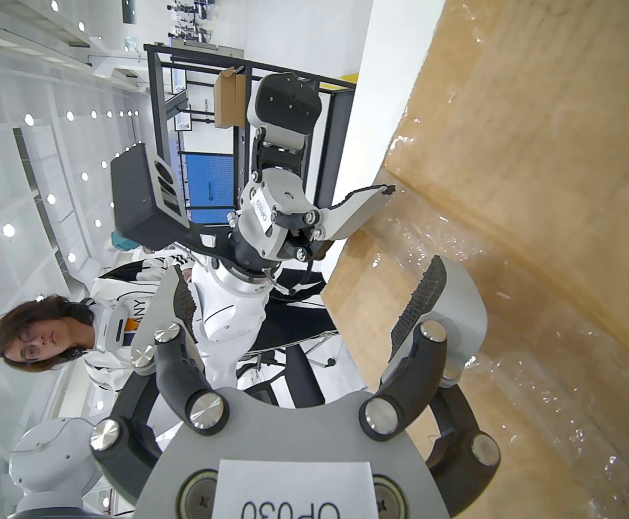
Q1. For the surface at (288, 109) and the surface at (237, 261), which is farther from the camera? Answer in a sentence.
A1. As for the surface at (288, 109) and the surface at (237, 261), the farther away is the surface at (237, 261).

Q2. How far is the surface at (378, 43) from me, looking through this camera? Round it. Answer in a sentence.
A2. The surface at (378, 43) is at a depth of 33 cm.

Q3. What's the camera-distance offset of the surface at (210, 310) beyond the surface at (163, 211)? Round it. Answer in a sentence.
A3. How much farther the surface at (210, 310) is than the surface at (163, 211) from the camera: 14 cm.

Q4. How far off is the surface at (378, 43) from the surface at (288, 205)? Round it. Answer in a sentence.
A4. The straight-line distance between the surface at (288, 205) and the surface at (378, 43) is 34 cm.

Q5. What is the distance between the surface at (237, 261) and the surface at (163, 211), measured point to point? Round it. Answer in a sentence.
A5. distance from the surface at (237, 261) to the surface at (163, 211) is roughly 9 cm

